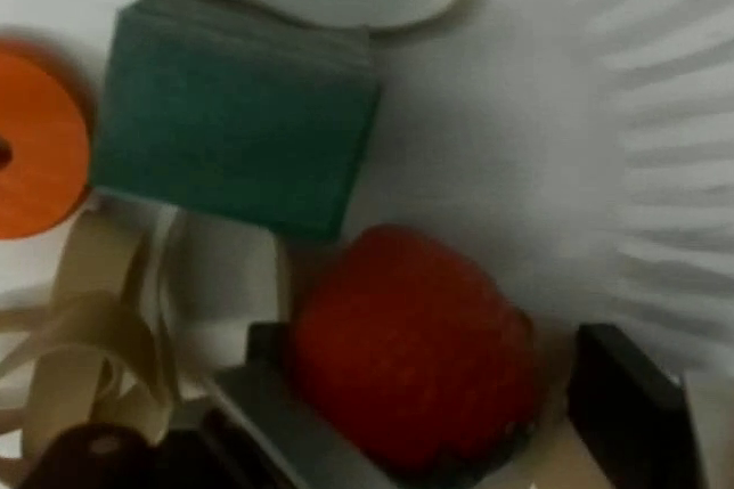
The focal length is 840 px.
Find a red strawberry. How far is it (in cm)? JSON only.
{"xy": [404, 341], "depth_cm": 13.3}
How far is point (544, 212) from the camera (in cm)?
16.6
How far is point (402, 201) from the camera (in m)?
0.166
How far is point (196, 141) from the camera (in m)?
0.125
